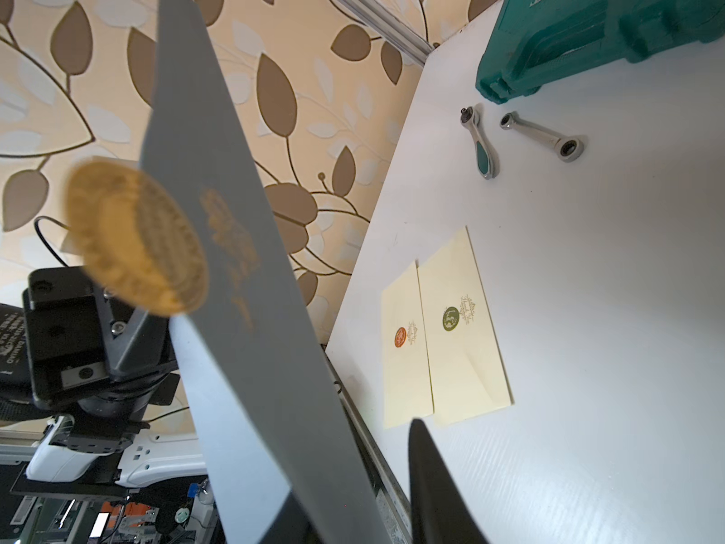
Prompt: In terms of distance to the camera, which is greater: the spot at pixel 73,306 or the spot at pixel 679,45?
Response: spot at pixel 679,45

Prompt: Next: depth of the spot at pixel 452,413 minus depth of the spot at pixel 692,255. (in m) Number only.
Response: 0.146

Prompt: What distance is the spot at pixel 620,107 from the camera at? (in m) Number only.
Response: 0.269

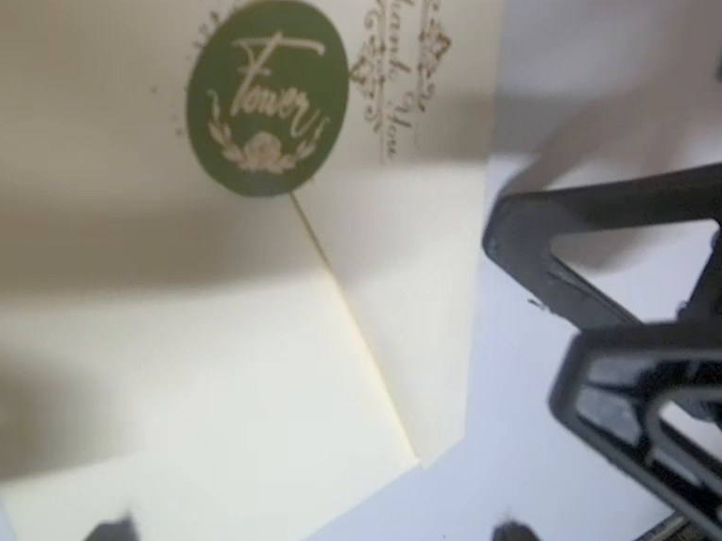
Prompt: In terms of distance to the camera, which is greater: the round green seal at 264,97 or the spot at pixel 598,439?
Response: spot at pixel 598,439

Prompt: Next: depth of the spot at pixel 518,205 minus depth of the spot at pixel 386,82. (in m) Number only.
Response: 0.038

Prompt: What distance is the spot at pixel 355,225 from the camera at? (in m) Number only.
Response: 0.125

